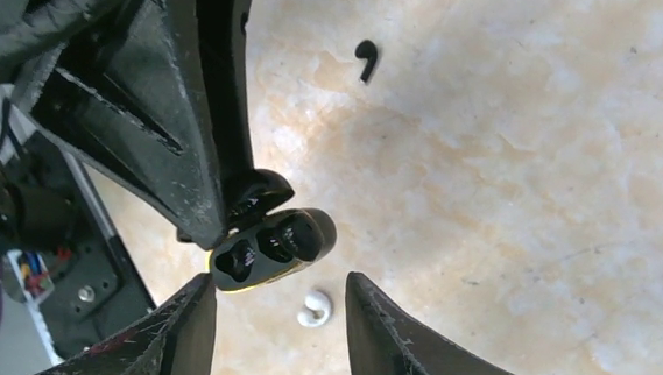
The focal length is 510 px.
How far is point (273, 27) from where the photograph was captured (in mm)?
429

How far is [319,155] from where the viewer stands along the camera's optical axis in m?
0.397

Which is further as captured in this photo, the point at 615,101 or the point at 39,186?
the point at 39,186

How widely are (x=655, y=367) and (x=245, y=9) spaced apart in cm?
30.4

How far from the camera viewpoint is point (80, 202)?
466 mm

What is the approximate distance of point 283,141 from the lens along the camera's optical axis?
41.0 cm

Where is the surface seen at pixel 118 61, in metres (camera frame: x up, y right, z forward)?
(0.043, -0.073, 0.169)

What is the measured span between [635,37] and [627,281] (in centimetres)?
15.2

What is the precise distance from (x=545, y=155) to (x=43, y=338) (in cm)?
47.2

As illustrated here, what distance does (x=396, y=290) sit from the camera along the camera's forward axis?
36.1 centimetres

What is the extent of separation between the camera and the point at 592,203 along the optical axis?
0.328m

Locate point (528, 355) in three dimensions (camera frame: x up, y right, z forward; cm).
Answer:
(-10.8, 12.6, 32.6)

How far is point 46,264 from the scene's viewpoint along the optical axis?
1.545 feet

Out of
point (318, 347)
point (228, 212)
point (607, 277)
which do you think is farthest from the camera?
point (318, 347)

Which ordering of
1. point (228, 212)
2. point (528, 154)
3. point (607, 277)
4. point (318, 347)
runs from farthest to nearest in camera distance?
1. point (318, 347)
2. point (528, 154)
3. point (607, 277)
4. point (228, 212)

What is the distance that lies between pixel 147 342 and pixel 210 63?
5.12 inches

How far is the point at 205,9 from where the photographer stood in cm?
19.0

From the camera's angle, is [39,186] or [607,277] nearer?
[607,277]

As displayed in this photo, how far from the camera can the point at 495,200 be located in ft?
1.141

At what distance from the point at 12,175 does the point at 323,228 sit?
45.1cm

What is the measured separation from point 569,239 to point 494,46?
14.1cm

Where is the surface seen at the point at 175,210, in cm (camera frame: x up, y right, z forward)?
(-0.8, -5.7, 18.0)

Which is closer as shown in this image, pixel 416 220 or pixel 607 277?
pixel 607 277
